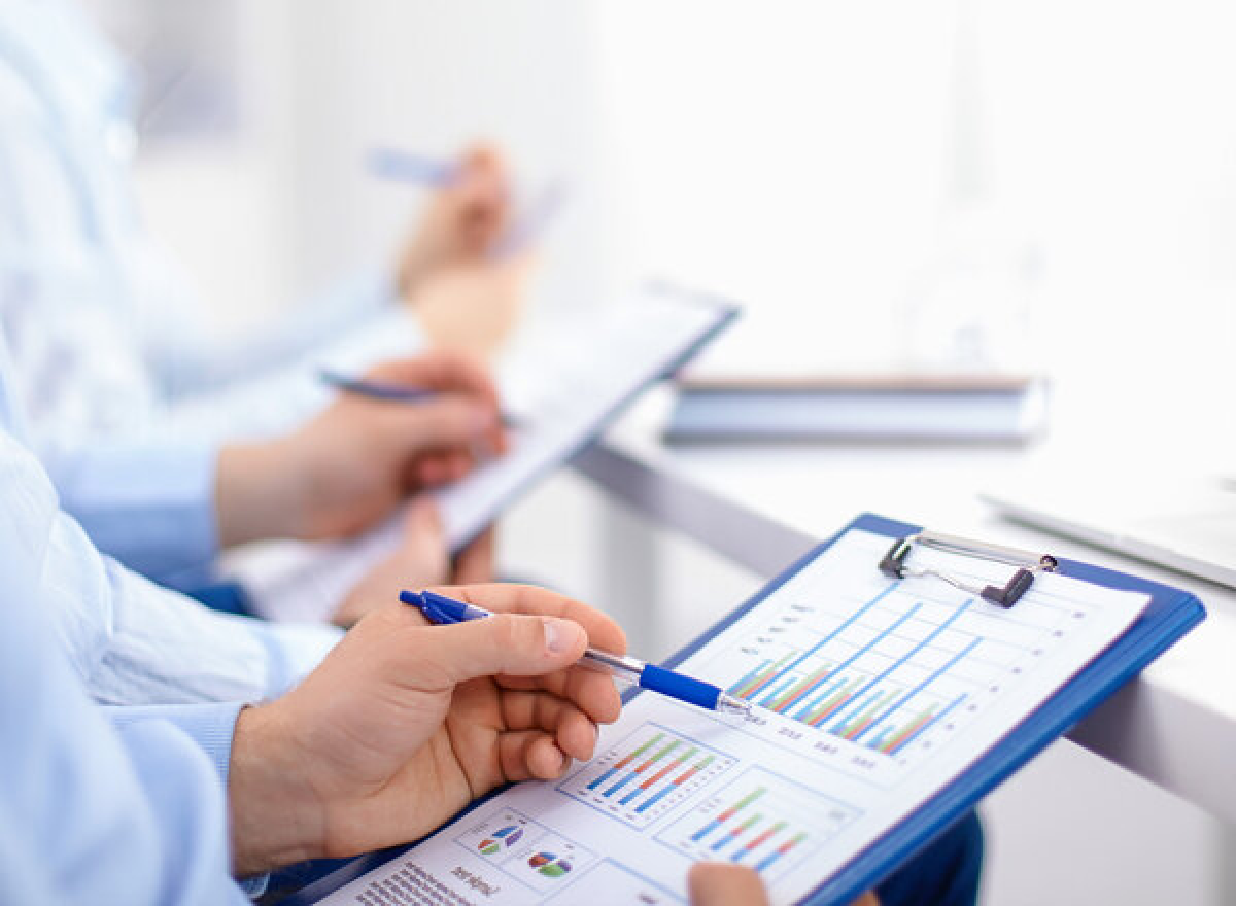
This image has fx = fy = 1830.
(1) Could you estimate how far the blurred clipboard in background at (542, 437) is from the camera?
Solution: 102.9 cm
(2) So how far away from us is the blue pen at (594, 657) in this picture?
Solution: 65.9 cm
(3) Can you tell me whether the surface at (1181, 89) or the surface at (717, 746) is closer to the camera?
Solution: the surface at (717, 746)
(4) Estimate the distance from the camera to the surface at (89, 631).
Solution: 68.5 cm
